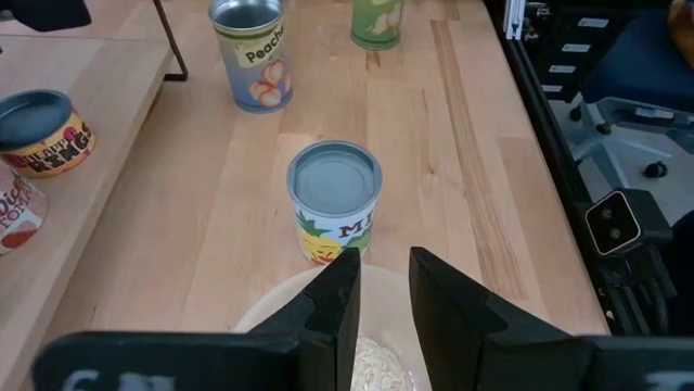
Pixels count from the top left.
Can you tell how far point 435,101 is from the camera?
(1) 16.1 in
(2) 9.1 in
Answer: (1)
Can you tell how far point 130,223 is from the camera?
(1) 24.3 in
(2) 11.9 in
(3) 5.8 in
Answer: (2)
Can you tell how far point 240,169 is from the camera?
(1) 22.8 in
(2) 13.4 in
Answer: (2)
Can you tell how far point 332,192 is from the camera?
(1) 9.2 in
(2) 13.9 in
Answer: (1)
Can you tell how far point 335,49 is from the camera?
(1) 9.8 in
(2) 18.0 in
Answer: (2)
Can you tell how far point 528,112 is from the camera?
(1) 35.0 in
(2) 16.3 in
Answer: (2)
